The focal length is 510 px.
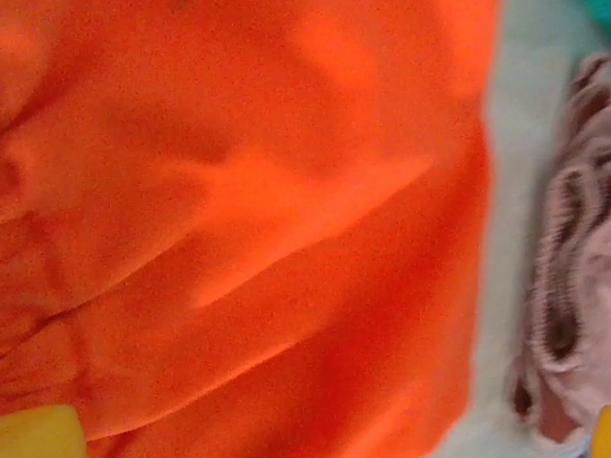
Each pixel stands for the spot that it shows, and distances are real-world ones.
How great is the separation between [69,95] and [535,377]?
1.204 ft

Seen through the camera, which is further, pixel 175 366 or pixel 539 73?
pixel 539 73

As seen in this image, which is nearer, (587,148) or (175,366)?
(175,366)

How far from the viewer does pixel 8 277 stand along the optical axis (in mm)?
129

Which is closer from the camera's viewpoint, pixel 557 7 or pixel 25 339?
pixel 25 339

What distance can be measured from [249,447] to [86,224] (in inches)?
3.56

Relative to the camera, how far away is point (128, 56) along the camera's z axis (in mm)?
134

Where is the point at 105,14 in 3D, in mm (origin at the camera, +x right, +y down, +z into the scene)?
(-51, -55, 133)

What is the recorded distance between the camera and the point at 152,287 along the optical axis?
0.15 m

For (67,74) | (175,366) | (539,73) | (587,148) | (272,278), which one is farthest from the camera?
(587,148)

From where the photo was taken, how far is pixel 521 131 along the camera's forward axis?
0.34m

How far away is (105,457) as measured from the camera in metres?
0.15

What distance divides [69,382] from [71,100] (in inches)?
2.97

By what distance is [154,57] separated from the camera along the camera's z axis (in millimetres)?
137

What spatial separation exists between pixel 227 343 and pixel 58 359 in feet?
0.16

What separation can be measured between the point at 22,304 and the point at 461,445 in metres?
0.30

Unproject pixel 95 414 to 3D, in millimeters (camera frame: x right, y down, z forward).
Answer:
(-59, 53, 145)

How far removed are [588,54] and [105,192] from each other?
43.2cm

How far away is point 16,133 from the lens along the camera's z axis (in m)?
0.12

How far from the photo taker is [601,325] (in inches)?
15.58

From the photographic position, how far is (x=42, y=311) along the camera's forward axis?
13.5cm

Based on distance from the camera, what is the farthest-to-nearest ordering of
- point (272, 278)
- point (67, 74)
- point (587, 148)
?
point (587, 148)
point (272, 278)
point (67, 74)

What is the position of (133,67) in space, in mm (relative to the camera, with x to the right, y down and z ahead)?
(-44, -42, 135)
